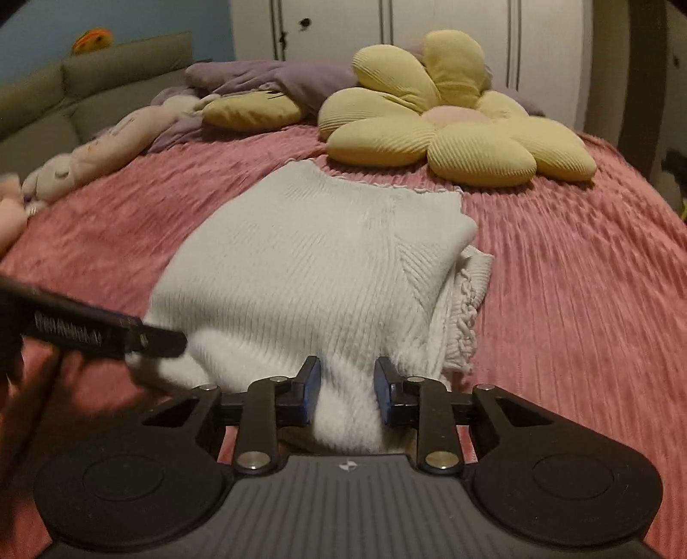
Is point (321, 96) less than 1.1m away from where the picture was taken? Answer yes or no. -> yes
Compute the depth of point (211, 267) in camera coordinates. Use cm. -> 19.1cm
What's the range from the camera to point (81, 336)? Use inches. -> 4.1in
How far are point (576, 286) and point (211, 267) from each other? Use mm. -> 284mm
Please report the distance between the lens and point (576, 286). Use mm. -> 223mm
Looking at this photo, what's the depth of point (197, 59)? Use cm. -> 169.7cm
